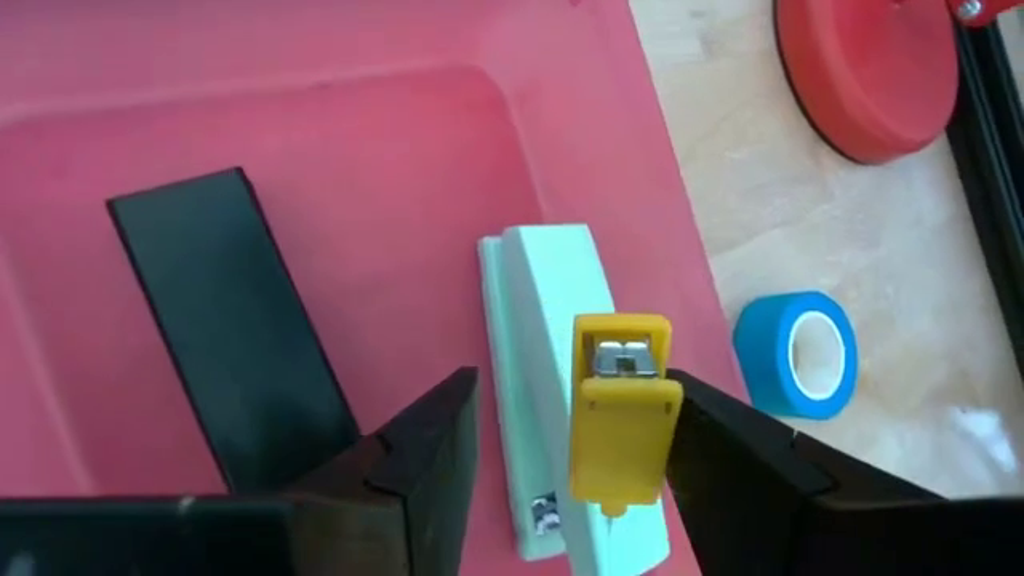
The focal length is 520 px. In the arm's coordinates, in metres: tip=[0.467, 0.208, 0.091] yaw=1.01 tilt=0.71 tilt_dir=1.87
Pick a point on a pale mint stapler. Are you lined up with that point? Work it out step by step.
Pale mint stapler: pixel (528, 352)
Going straight down, the gripper lands at: (564, 383)
Offset right in the image ≈ 0.026 m (measured parallel to the ground, though from here the point appears left of the landing spot)
Offset up in the image ≈ 0.009 m
Image right, in the arm's axes = (cos(yaw), sin(yaw)) = (cos(1.01), sin(1.01)) = (0.532, 0.847)
Image up, in the arm's axes = (-sin(yaw), cos(yaw)) = (-0.847, 0.532)
Move = offset right × image right + offset up × image up = 0.026 × (0.532, 0.847) + 0.009 × (-0.847, 0.532) = (0.006, 0.027) m
Target = tip + move = (0.467, 0.208) + (0.006, 0.027) = (0.473, 0.235) m
Distance to move = √(0.006² + 0.027²) = 0.028 m
Lined up (within 0.02 m)? 0.028 ≥ 0.02, so no
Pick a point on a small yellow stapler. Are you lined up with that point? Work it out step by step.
Small yellow stapler: pixel (618, 399)
Going straight down, the gripper lands at: (564, 383)
Offset right in the image ≈ -0.003 m
Offset up in the image ≈ -0.003 m
Image right, in the arm's axes = (cos(yaw), sin(yaw)) = (cos(1.01), sin(1.01)) = (0.532, 0.847)
Image up, in the arm's axes = (-sin(yaw), cos(yaw)) = (-0.847, 0.532)
Move = offset right × image right + offset up × image up = -0.003 × (0.532, 0.847) + (-0.003) × (-0.847, 0.532) = (0.001, -0.004) m
Target = tip + move = (0.467, 0.208) + (0.001, -0.004) = (0.468, 0.204) m
Distance to move = √(0.001² + (-0.004)²) = 0.004 m
Lined up (within 0.02 m)? 0.004 < 0.02, so yes
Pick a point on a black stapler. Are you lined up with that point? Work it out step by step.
Black stapler: pixel (232, 320)
Going straight down, the gripper lands at: (564, 383)
Offset right in the image ≈ -0.062 m
Offset up in the image ≈ 0.014 m
Image right, in the arm's axes = (cos(yaw), sin(yaw)) = (cos(1.01), sin(1.01)) = (0.532, 0.847)
Image up, in the arm's axes = (-sin(yaw), cos(yaw)) = (-0.847, 0.532)
Move = offset right × image right + offset up × image up = -0.062 × (0.532, 0.847) + 0.014 × (-0.847, 0.532) = (-0.045, -0.045) m
Target = tip + move = (0.467, 0.208) + (-0.045, -0.045) = (0.422, 0.163) m
Distance to move = √((-0.045)² + (-0.045)²) = 0.064 m
Lined up (within 0.02 m)? 0.064 ≥ 0.02, so no
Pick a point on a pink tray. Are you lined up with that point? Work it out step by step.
Pink tray: pixel (240, 96)
Going straight down, the gripper lands at: (564, 383)
Offset right in the image ≈ -0.066 m
Offset up in the image ≈ 0.093 m
Image right, in the arm's axes = (cos(yaw), sin(yaw)) = (cos(1.01), sin(1.01)) = (0.532, 0.847)
Image up, in the arm's axes = (-sin(yaw), cos(yaw)) = (-0.847, 0.532)
Move = offset right × image right + offset up × image up = -0.066 × (0.532, 0.847) + 0.093 × (-0.847, 0.532) = (-0.114, -0.006) m
Target = tip + move = (0.467, 0.208) + (-0.114, -0.006) = (0.353, 0.202) m
Distance to move = √((-0.114)² + (-0.006)²) = 0.114 m
Lined up (within 0.02 m)? 0.114 ≥ 0.02, so no
